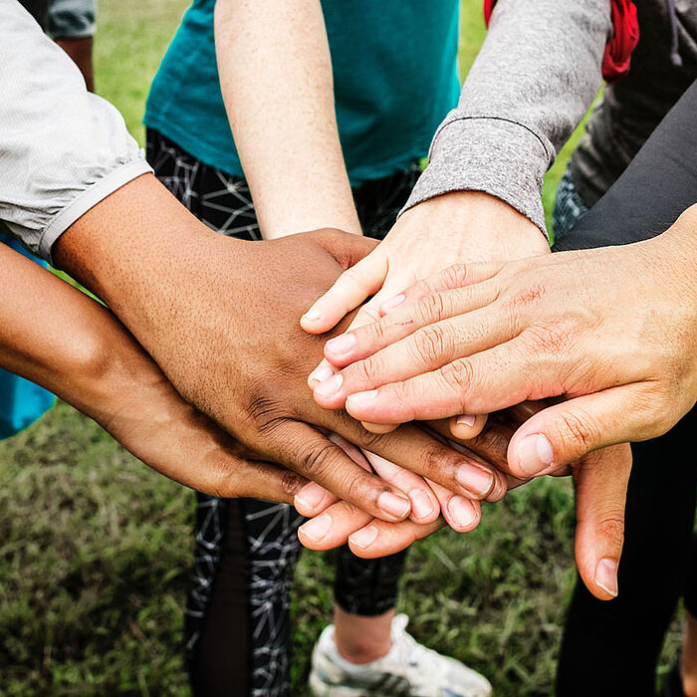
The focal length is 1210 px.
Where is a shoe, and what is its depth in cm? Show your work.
Location: (393, 672)
Endpoints: (312, 666), (487, 680)
Apparent span = √((487 - 312)² + (680 - 666)²) = 176 px
Real span ≈ 18.8 cm
Depth = focal length · real span / apparent span = 1210 · 18.8 / 176 = 129.2 cm
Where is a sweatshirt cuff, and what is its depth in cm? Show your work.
Location: (488, 164)
Endpoints: (428, 156), (548, 168)
Apparent span = √((548 - 428)² + (168 - 156)²) = 121 px
Real span ≈ 8.8 cm
Depth = focal length · real span / apparent span = 1210 · 8.8 / 121 = 88.0 cm
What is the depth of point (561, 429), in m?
0.764
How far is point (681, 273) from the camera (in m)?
0.778
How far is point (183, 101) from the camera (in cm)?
106.3
